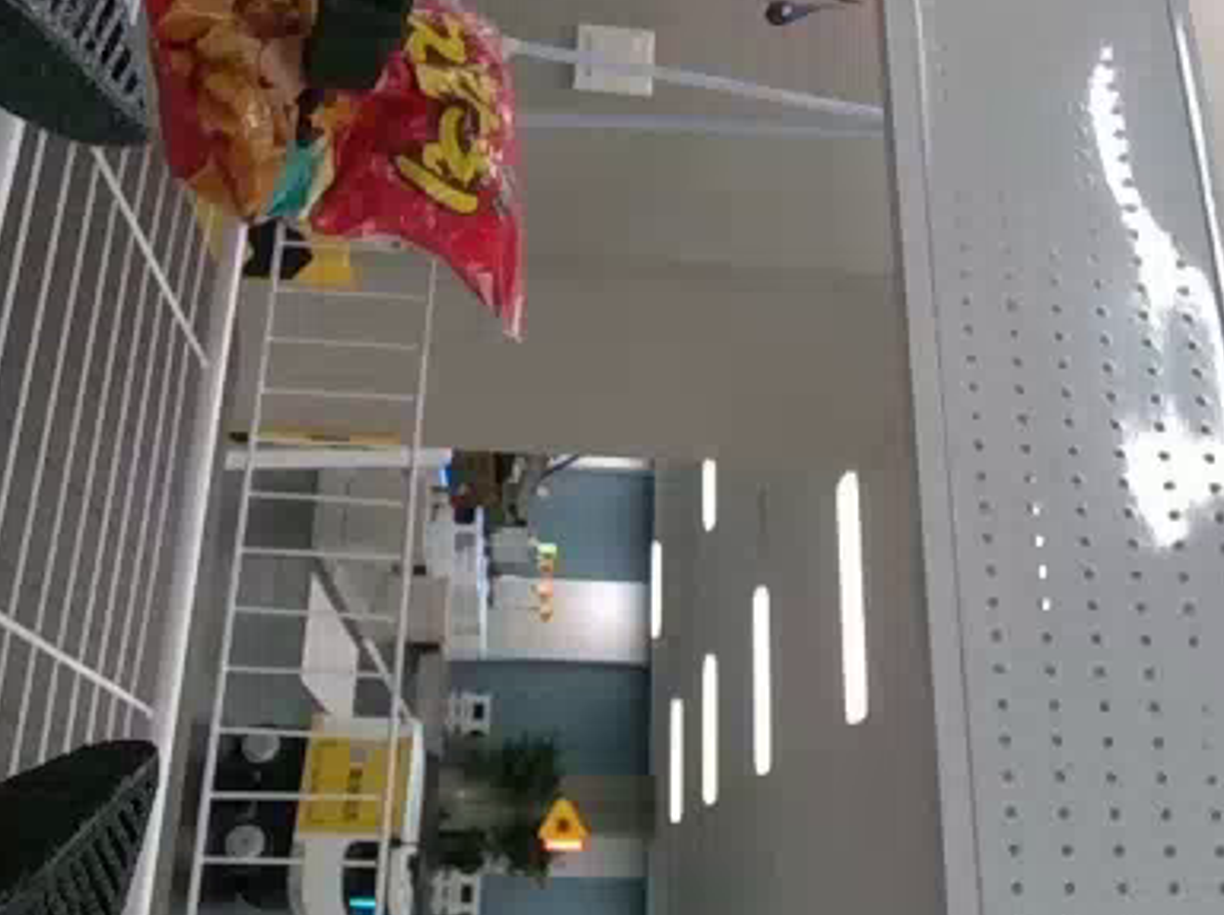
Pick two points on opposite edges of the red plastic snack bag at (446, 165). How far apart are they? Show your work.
Actual size ≈ 8.2 cm
Edge pixels: (332, 165), (516, 165)
Apparent size = 516 - 332 = 184 px
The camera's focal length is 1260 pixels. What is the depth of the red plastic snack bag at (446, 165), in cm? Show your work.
Depth = focal length * actual size / apparent size = 1260 * 8.2 / 184 = 56.2 cm
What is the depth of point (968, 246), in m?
0.67
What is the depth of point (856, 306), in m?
1.90
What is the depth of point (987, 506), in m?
0.61
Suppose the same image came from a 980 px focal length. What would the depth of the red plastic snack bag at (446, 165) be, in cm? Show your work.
Depth = focal length * actual size / apparent size = 980 * 8.2 / 184 = 43.7 cm
